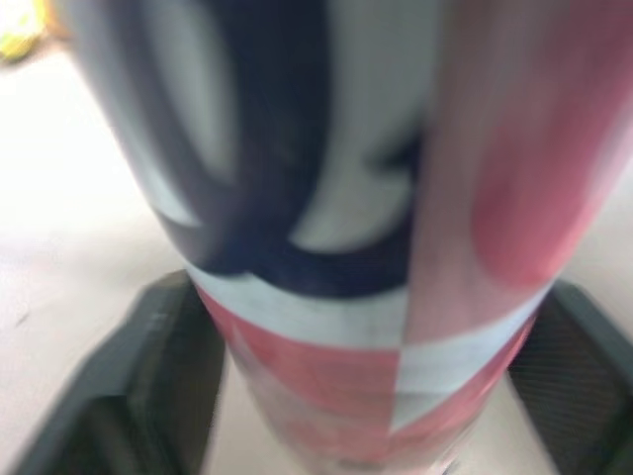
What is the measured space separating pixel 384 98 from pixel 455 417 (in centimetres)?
5.5

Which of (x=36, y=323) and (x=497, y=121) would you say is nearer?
(x=497, y=121)

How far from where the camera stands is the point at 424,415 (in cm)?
6.2

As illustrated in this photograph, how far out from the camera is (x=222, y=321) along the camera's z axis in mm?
68

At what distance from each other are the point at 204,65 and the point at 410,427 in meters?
0.060

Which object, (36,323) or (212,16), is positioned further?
(36,323)

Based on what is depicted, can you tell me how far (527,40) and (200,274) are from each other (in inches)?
2.21

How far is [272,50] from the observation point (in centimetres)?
3.8

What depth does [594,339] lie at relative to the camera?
2.40 inches

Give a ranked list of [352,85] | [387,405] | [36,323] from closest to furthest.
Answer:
[352,85], [387,405], [36,323]

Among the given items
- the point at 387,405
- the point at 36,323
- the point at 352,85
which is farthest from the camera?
the point at 36,323

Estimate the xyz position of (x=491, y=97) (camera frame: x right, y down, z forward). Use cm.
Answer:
(1.9, -1.6, 4.4)

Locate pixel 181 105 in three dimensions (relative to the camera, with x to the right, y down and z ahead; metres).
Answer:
(-0.017, -0.016, 0.047)

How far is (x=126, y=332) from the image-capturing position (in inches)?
2.43

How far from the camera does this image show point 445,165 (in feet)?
0.147

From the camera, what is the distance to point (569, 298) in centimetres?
6.8

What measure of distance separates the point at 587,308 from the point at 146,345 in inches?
2.87

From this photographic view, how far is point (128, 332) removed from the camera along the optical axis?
62mm

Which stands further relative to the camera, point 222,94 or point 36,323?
point 36,323

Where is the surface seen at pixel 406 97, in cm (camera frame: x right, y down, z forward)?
(0.9, -1.4, 4.0)

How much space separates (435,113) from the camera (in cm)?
4.1

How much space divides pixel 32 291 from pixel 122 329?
0.409 ft
